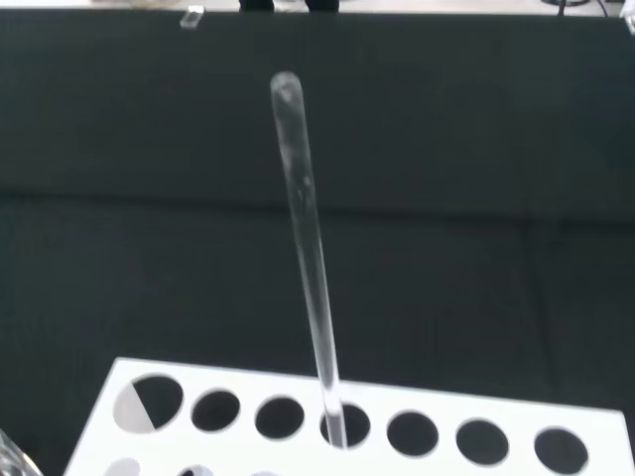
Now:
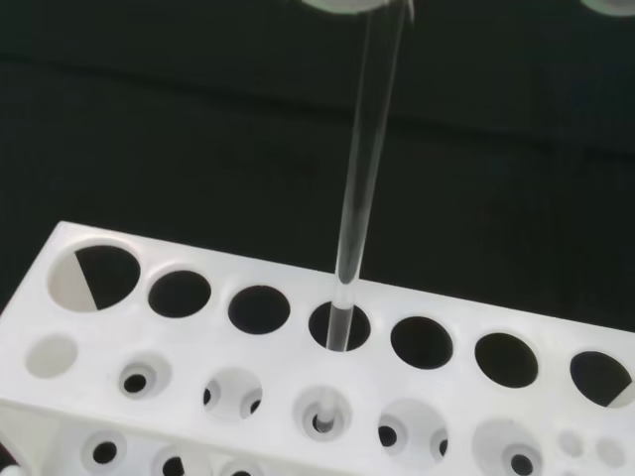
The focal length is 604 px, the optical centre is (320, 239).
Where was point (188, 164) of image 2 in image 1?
[216, 274]
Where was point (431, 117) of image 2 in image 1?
[424, 205]
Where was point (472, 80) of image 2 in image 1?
[459, 165]
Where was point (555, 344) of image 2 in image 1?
[521, 425]
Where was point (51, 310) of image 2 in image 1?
[117, 437]
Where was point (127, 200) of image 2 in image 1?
[168, 314]
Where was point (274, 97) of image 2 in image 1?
[285, 203]
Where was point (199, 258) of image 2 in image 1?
[230, 378]
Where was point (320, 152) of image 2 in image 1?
[329, 249]
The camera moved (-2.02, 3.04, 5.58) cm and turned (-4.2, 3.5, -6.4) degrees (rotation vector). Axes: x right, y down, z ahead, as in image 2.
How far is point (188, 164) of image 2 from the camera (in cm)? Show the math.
In image 1: (216, 274)
Lens distortion: small
Without the rotation = (216, 274) rotated by (4.2, -3.5, 6.4) degrees = (177, 216)
Disparity in y = 216 - 164 = 52 px
Pixels from centre = 216 - 239 = -23 px
Depth = (focal length * move down - pixels from centre * move ahead) / disparity = (604 * 3.04 - (-23) * 5.58) / 52 = (1836.16 - (-128.34)) / 52 = 1964.5 / 52 = 37.8 cm
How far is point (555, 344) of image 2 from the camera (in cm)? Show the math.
In image 1: (521, 425)
Lens distortion: small
Without the rotation = (521, 425) rotated by (4.2, -3.5, 6.4) degrees = (459, 393)
Disparity in x = 459 - 555 = -96 px
Pixels from centre = 459 - 320 = 139 px
Depth = (focal length * move right - pixels from centre * move ahead) / disparity = (604 * (-2.02) - 139 * 5.58) / (-96) = (-1220.08 - 775.62) / (-96) = -1995.7 / (-96) = 20.8 cm
